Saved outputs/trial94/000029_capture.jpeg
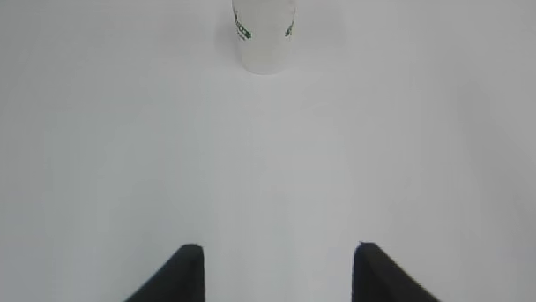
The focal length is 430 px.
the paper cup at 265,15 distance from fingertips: 37.5cm
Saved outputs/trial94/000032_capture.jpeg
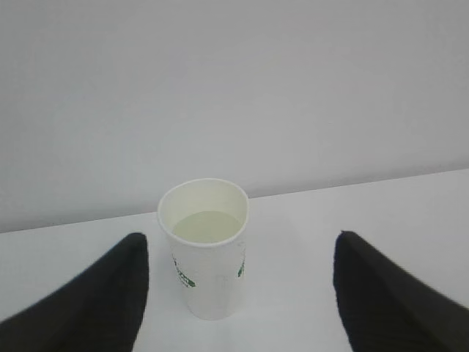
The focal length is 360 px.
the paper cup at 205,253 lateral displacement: 2.6cm to the left
